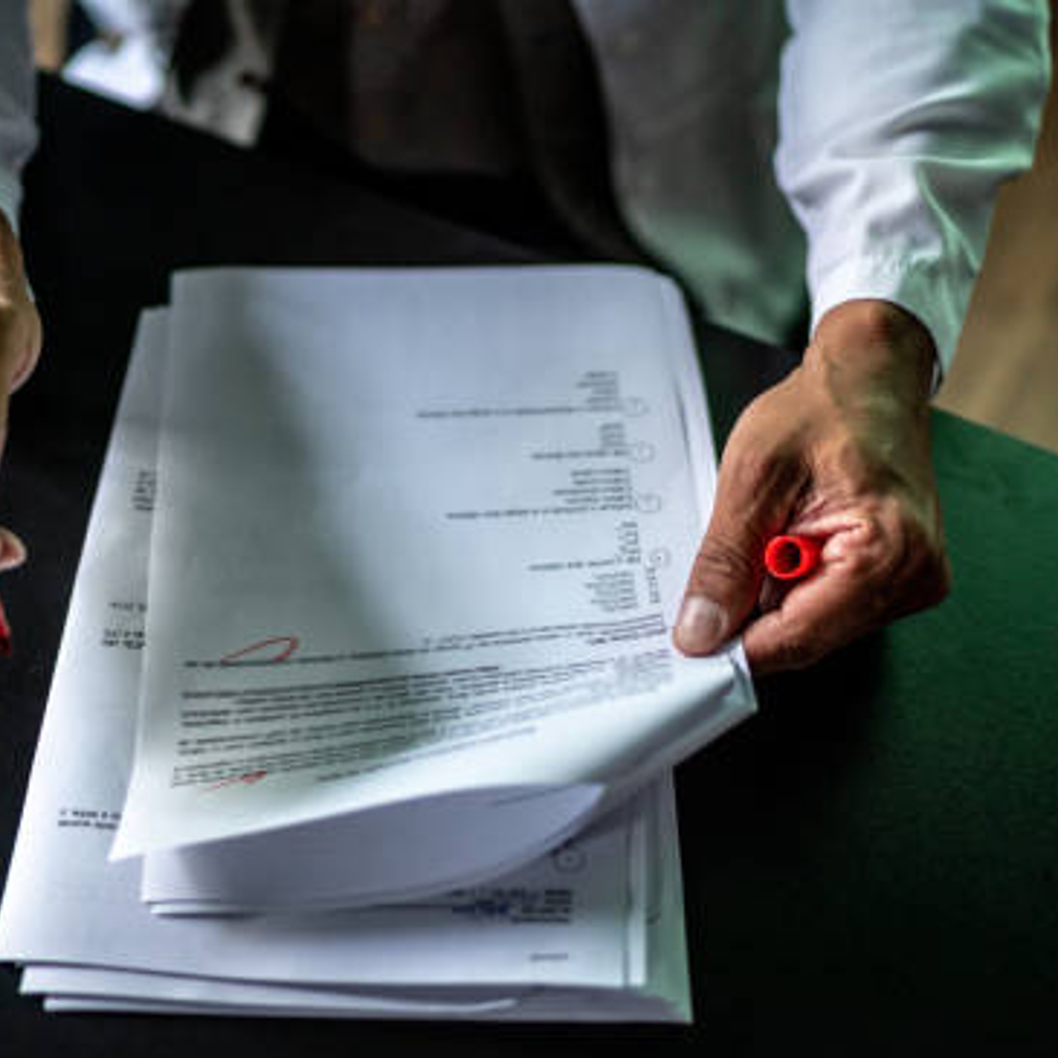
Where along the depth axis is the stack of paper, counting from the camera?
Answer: 39.8 cm.
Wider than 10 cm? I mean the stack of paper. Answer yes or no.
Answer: Yes.
